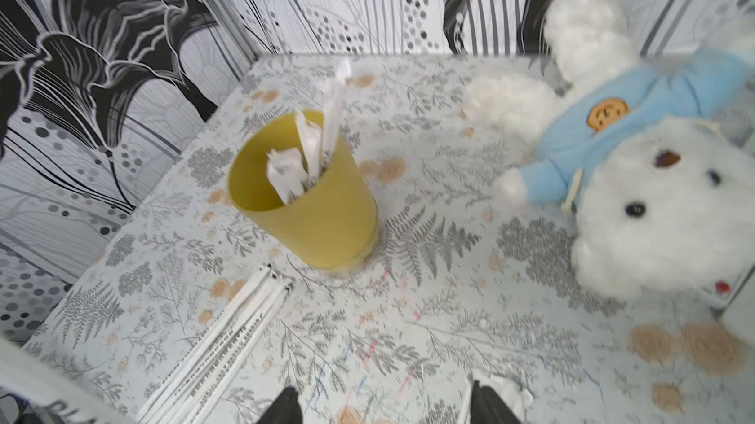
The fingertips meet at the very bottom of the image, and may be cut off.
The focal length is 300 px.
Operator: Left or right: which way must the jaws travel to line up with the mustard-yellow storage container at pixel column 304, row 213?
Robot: left
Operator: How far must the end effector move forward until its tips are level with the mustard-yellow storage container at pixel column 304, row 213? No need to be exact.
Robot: 17 cm
